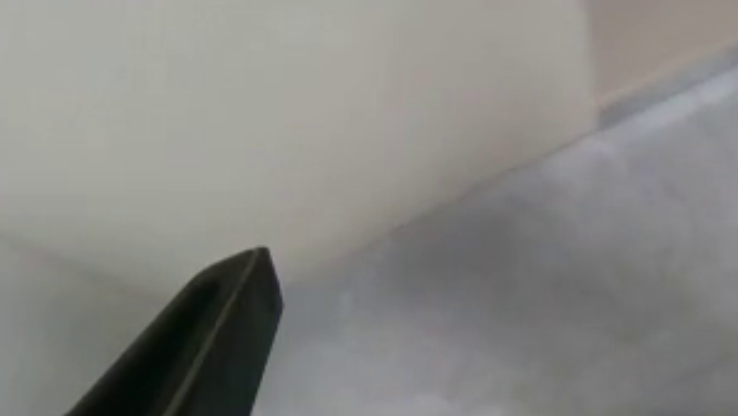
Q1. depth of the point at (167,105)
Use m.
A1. 0.519 metres.

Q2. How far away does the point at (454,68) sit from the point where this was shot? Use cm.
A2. 59.1 centimetres.

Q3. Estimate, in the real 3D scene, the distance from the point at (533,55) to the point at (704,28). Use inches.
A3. 8.3 inches.

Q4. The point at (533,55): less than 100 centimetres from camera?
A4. Yes.

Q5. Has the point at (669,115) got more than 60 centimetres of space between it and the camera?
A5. Yes.

